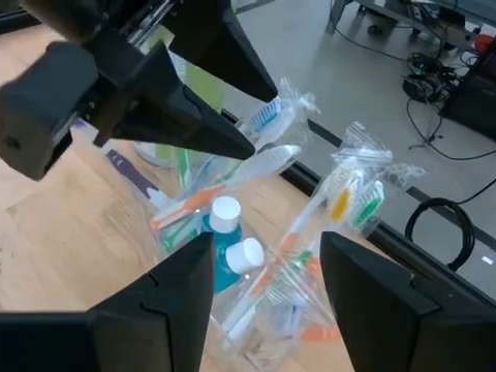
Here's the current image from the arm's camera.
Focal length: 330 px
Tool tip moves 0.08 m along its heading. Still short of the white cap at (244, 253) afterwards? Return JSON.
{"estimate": true}
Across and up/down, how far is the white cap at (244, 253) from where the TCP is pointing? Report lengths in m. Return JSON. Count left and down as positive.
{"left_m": 0.004, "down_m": 0.077}
